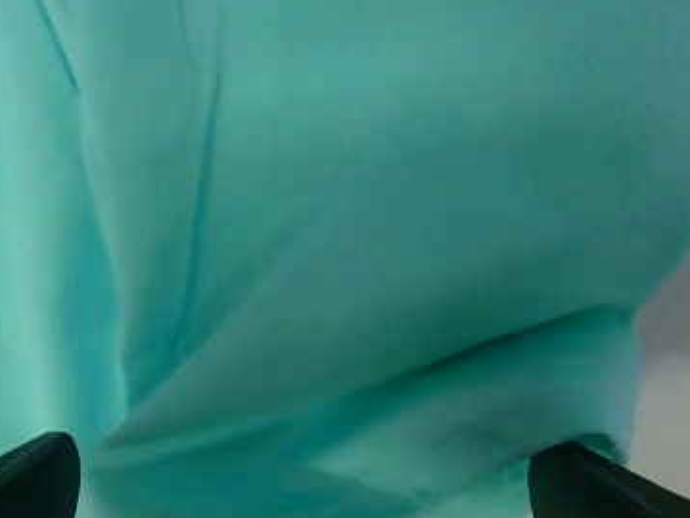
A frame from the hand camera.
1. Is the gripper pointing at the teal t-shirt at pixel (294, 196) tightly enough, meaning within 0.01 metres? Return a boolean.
false
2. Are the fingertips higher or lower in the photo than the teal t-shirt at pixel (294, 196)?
lower
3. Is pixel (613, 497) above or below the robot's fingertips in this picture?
below
